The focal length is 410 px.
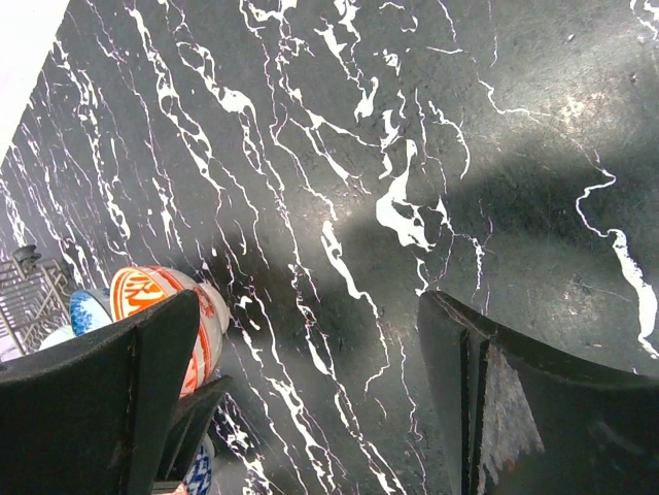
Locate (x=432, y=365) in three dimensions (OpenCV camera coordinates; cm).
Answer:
(3.3, 3.7, 13.2)

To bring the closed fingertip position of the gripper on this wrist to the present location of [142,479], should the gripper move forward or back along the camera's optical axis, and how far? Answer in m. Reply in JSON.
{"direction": "back", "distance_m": 0.049}

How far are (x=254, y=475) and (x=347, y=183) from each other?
318mm

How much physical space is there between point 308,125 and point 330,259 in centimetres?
8.3

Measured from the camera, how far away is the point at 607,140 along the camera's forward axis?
0.519 feet

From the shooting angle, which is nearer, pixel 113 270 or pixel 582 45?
pixel 582 45

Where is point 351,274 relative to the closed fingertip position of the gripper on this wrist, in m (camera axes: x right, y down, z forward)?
(0.021, -0.002, 0.104)

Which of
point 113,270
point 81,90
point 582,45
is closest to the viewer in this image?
point 582,45

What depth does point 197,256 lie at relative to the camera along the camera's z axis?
0.35 meters

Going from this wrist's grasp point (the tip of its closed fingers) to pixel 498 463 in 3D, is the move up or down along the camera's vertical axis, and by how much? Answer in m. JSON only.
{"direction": "down", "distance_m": 0.028}

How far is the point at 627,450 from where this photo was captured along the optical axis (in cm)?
5.5

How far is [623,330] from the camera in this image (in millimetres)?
173

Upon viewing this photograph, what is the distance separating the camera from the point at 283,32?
0.23 m

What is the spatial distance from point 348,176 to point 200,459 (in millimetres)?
320

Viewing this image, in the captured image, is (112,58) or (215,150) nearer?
(215,150)

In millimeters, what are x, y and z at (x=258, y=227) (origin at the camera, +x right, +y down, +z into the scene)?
(-51, -17, 291)

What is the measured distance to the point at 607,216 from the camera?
0.17 m

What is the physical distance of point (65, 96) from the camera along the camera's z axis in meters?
0.41

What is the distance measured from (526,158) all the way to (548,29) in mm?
50

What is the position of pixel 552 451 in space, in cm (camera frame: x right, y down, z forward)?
(3.7, 3.3, 6.7)

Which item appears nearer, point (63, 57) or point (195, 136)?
point (195, 136)

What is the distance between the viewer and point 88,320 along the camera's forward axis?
16.58 inches

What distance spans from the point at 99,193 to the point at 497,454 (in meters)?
0.45

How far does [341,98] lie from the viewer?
0.729 feet

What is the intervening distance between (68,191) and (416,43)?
44.1cm

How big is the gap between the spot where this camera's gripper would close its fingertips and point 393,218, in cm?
9.3

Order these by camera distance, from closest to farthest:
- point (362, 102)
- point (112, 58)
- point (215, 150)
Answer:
point (362, 102), point (215, 150), point (112, 58)
